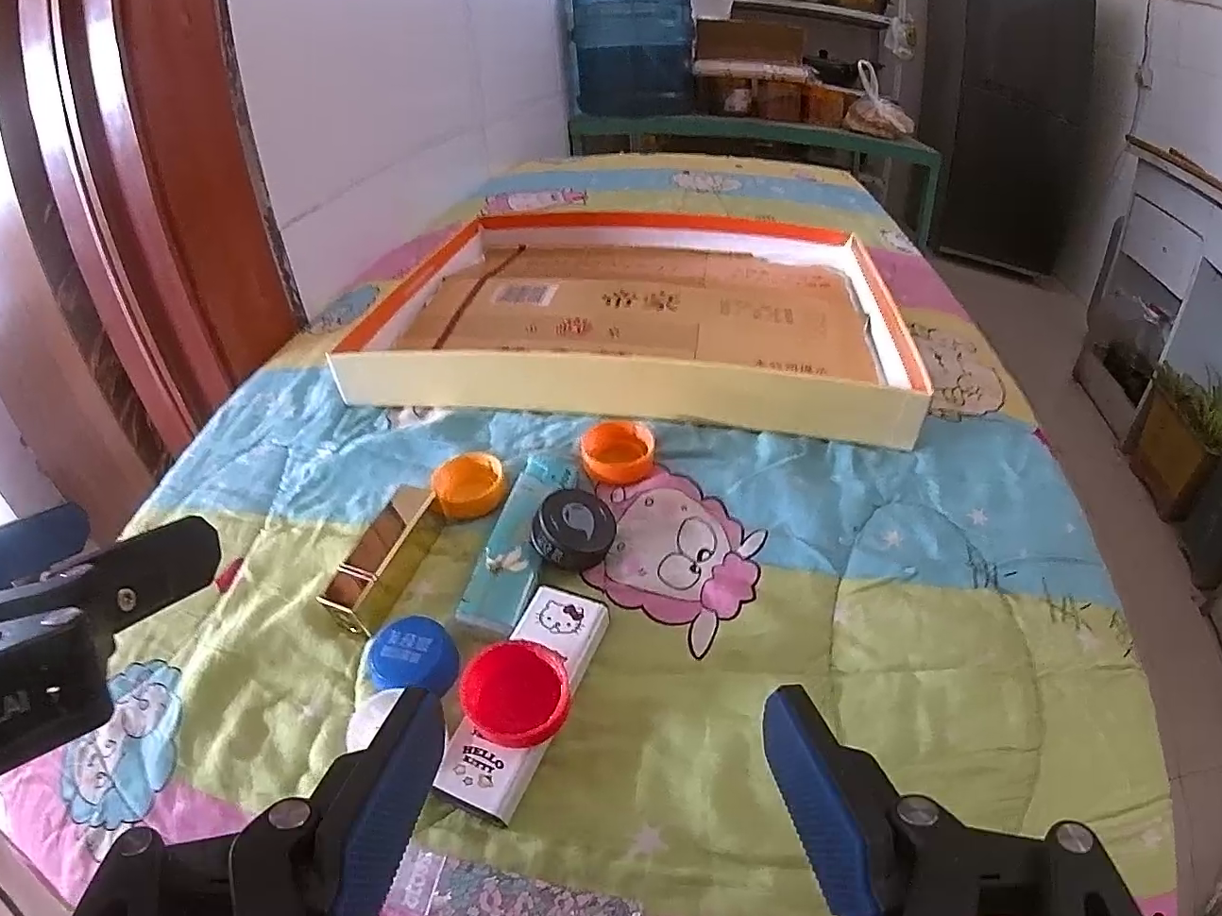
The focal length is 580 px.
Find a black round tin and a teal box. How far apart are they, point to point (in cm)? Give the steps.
Black round tin: at (573, 528), depth ≈ 20.2 cm
Teal box: at (514, 545), depth ≈ 20.5 cm
Gap in the image plane ≈ 2.2 cm
Depth gap = 20.5 − 20.2 = 0.3 cm
Total distance = √(gap in the image plane² + depth gap²) = √(2.2² + 0.3²) = 2.2 cm
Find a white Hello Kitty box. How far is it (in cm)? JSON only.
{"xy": [483, 776], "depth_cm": 15.0}
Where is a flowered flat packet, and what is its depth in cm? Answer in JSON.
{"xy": [534, 908], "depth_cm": 11.9}
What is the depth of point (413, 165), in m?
0.49
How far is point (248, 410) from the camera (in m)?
0.30
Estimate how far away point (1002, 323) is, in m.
1.43
